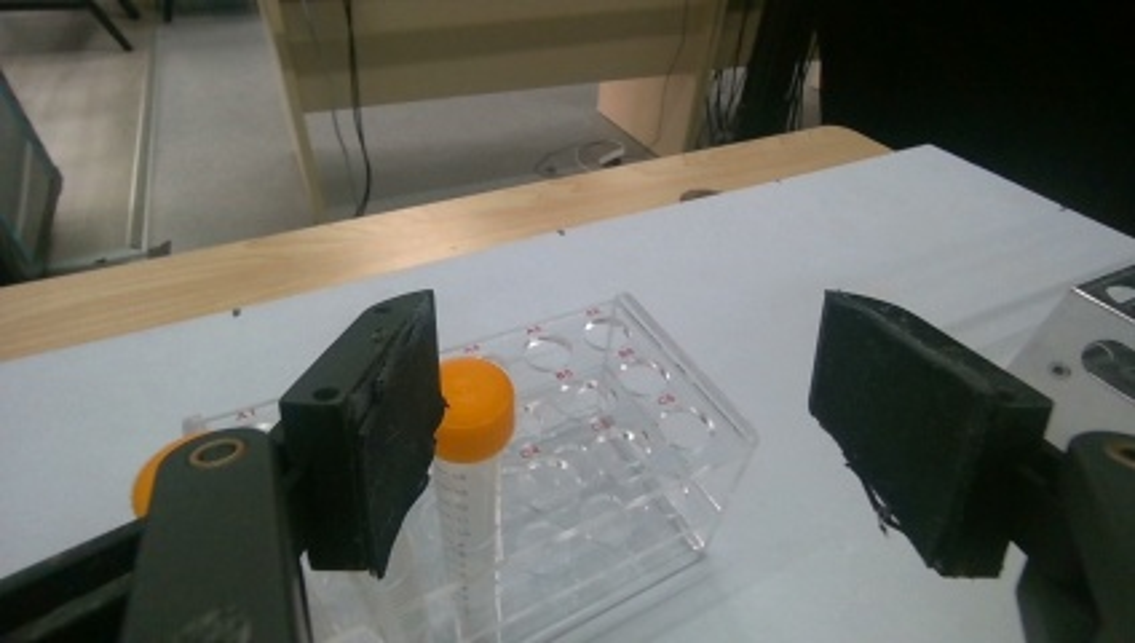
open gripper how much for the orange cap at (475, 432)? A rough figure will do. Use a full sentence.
The breadth of the orange cap at (475, 432) is about 13 mm.
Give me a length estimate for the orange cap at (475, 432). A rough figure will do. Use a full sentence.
At full length, the orange cap at (475, 432) measures close to 22 mm.
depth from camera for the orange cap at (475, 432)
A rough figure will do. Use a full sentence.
The orange cap at (475, 432) lies at roughly 116 mm from the camera.
